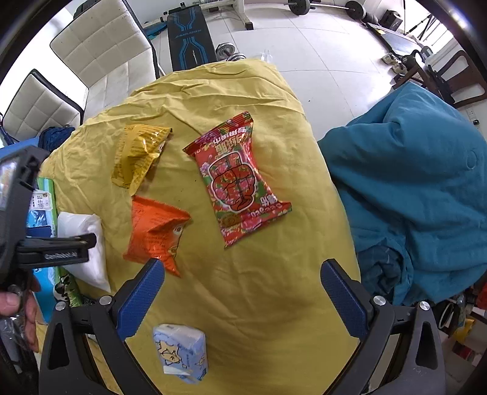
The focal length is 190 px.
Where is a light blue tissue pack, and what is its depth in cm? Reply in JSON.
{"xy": [183, 354], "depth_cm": 17.5}
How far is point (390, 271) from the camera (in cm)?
26.5
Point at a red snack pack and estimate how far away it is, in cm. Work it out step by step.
Location: (239, 179)
Endpoints: (214, 127), (259, 227)
Apparent size = √((259 - 214)² + (227 - 127)²) = 110 px
Actual size ≈ 11.8 cm
Distance = focal length · actual size / apparent size = 190 · 11.8 / 110 = 20.4 cm
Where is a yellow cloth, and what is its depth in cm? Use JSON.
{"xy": [259, 289], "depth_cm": 19.9}
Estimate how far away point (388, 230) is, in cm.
29.4
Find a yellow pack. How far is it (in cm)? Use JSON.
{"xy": [137, 155], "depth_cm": 19.9}
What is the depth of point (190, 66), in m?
0.880
